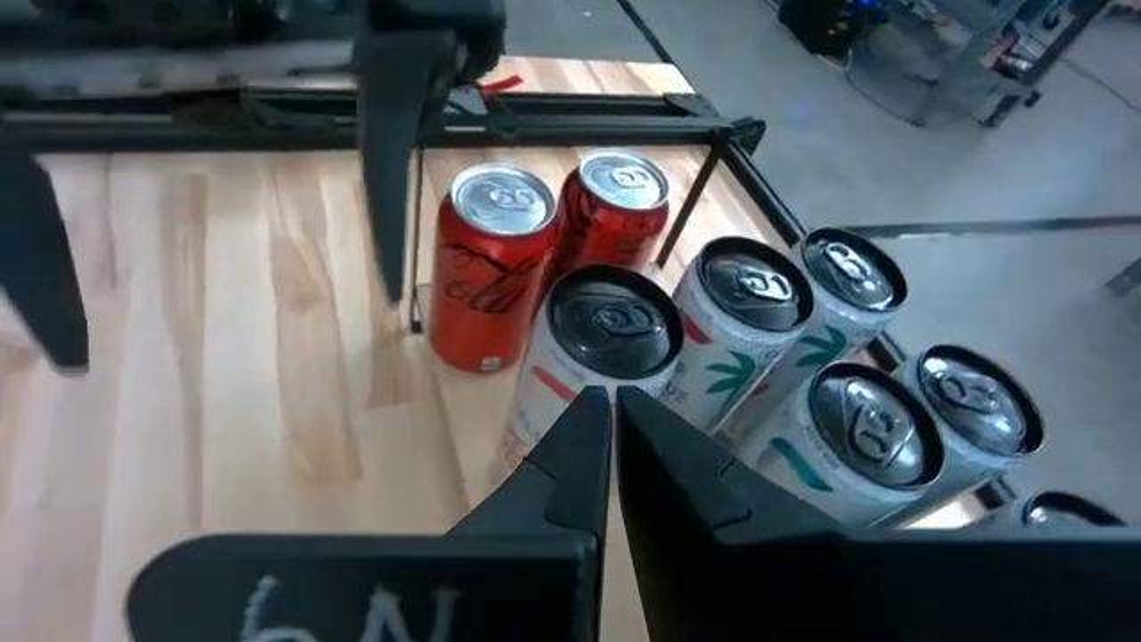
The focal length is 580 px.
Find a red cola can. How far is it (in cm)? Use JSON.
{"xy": [496, 230], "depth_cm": 28.1}
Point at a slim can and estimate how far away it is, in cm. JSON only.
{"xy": [608, 320], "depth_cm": 21.8}
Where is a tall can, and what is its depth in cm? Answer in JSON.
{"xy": [845, 446], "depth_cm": 20.6}
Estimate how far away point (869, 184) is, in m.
2.418
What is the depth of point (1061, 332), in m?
2.055
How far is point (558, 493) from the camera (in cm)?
6.6
